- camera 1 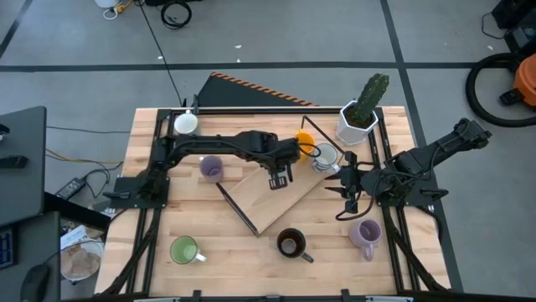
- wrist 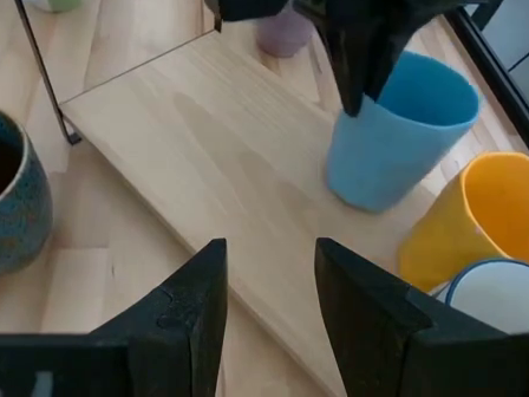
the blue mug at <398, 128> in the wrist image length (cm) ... 12.6
